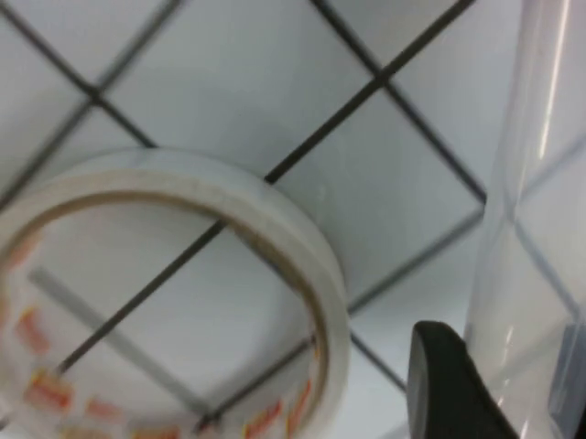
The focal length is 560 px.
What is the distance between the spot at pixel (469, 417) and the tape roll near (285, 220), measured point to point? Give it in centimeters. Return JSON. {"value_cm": 5.5}
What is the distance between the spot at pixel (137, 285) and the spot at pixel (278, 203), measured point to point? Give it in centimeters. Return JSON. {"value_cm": 4.6}
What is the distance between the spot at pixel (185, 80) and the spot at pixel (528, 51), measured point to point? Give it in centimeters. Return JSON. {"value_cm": 7.1}
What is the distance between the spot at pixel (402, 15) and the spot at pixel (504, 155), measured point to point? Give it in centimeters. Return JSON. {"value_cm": 3.7}
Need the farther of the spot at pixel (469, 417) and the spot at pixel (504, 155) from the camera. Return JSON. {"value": "spot at pixel (504, 155)"}
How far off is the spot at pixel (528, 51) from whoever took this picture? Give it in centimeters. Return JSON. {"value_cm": 11.3}
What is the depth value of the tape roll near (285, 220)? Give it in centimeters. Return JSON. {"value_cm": 11.8}
